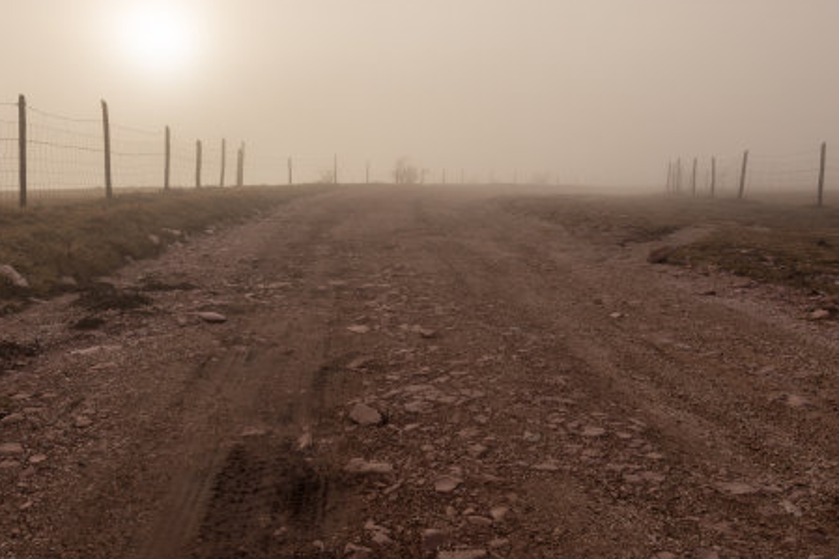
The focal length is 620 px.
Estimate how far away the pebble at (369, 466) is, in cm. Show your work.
Endpoints: (345, 465), (393, 469)
Real size: about 35.6 cm
Size in pixels = sqrt((393 - 345)^2 + (469 - 465)^2) = 48 px
Depth = focal length * real size / size in pixels = 620 * 35.6 / 48 = 459.8 cm
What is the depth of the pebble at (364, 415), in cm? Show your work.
Endpoints: (347, 413), (384, 418)
Real size: about 32.8 cm
Size in pixels = sqrt((384 - 347)^2 + (418 - 413)^2) = 37 px
Depth = focal length * real size / size in pixels = 620 * 32.8 / 37 = 549.6 cm
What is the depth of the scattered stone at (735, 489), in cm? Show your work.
Endpoints: (717, 488), (758, 488)
Real size: about 28.5 cm
Size in pixels = 758 - 717 = 41 px
Depth = focal length * real size / size in pixels = 620 * 28.5 / 41 = 431.0 cm
